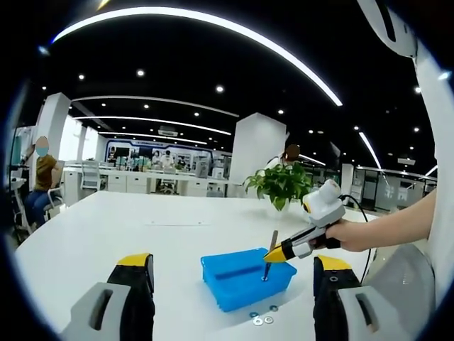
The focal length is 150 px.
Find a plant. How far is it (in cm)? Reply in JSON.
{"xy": [284, 182], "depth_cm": 72.4}
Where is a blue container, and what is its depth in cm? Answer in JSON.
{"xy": [232, 275], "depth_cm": 29.3}
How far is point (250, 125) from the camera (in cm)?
330.0
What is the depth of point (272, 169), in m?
0.823
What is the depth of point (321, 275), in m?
0.071
